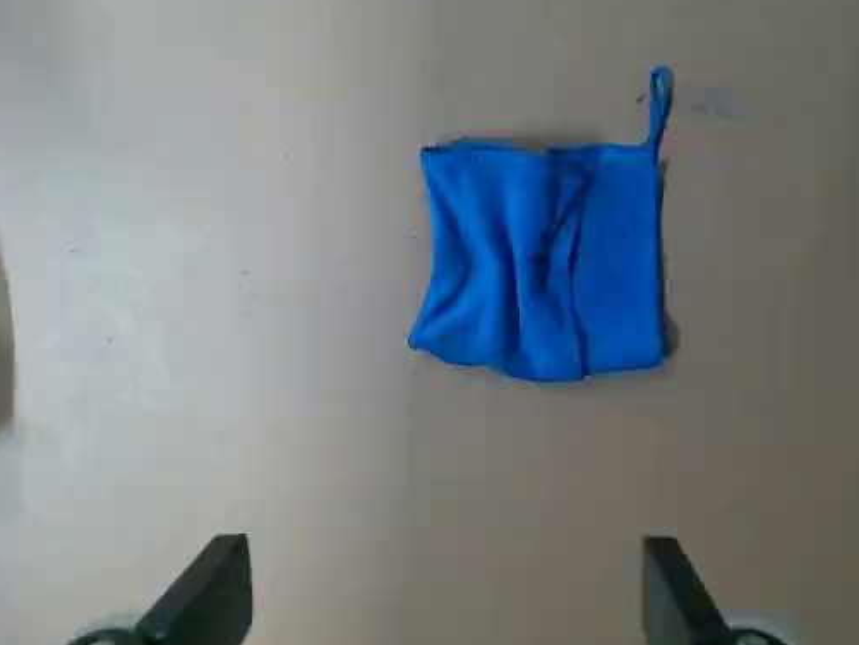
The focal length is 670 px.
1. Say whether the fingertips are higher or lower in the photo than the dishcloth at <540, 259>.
lower
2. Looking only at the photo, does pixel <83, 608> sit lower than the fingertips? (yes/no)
yes
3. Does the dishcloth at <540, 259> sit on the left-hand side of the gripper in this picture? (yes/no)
no
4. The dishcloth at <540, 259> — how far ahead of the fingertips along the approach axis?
about 263 millimeters
